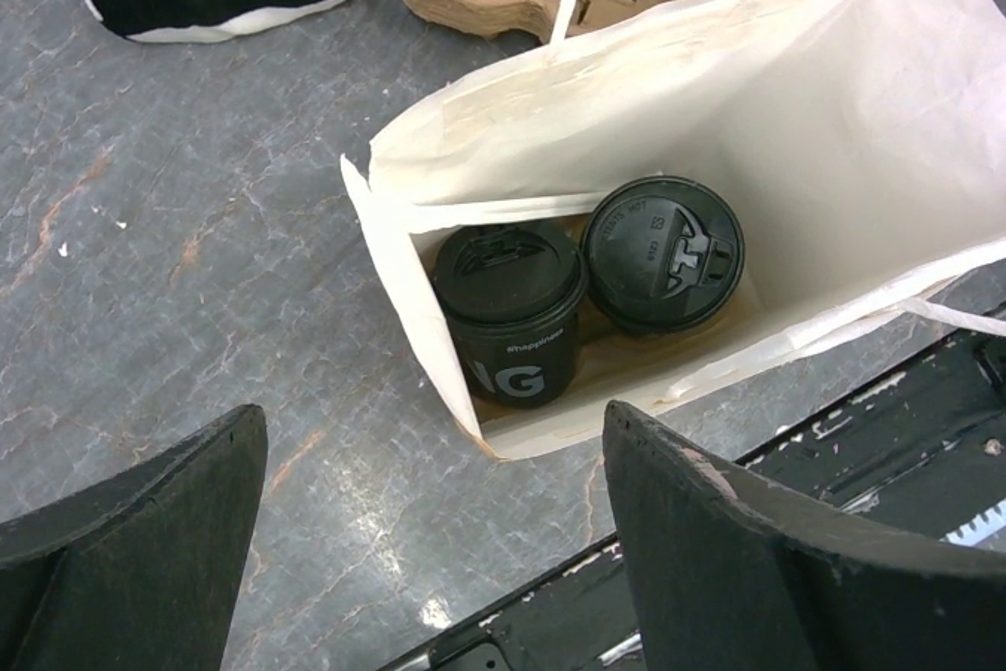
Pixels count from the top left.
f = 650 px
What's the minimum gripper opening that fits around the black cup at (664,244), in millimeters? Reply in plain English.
I'd estimate 82mm.
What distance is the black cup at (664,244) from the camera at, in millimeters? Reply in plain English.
356mm or so.
